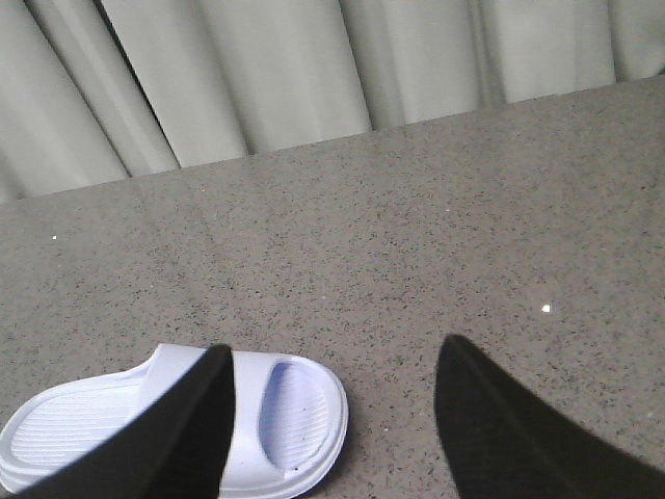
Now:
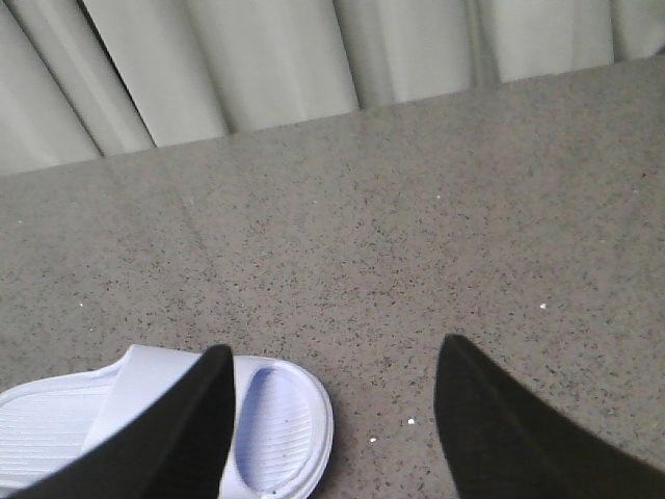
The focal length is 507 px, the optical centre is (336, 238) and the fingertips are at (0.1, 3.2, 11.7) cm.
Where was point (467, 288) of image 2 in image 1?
[474, 293]
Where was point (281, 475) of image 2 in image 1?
[301, 455]
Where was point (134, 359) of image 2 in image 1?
[162, 358]
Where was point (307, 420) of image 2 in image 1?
[323, 406]
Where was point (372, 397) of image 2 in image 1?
[385, 392]
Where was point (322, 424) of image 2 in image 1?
[337, 411]
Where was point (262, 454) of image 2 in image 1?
[283, 439]
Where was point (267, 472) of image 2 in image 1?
[289, 454]
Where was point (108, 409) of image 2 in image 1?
[139, 405]
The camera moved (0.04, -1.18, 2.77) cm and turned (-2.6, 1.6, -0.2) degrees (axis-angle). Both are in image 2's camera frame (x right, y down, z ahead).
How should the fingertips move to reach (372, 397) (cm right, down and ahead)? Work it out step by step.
Match in image 1: (385, 392)
Lens distortion: small
Corrected for the turn = (385, 392) rotated by (2.6, -1.6, 0.2) degrees = (370, 367)
Shift in y = 367 − 397 = -30 px
Pixels from centre = 367 − 238 = 129 px
Depth = (focal length × move down − pixels from centre × move ahead) ÷ shift = (507 × (-1.18) − 129 × 2.77) ÷ (-30) = (-598.26 − 357.33) ÷ (-30) = -955.59 ÷ (-30) = 31.9 cm
Right of the camera = (x − centre x) × depth ÷ focal length = (372 − 336) × 31.9 ÷ 507 = 2.3 cm
Down from the camera = (y − centre y) × depth ÷ focal length = (397 − 238) × 31.9 ÷ 507 = 10.0 cm
From the fingertips = (right, down, depth) − fingertips = (2.3, 10.0, 31.9) − (0.1, 3.2, 11.7) = (2.2, 6.8, 20.2) cm
Is that point where the fingertips would close? no
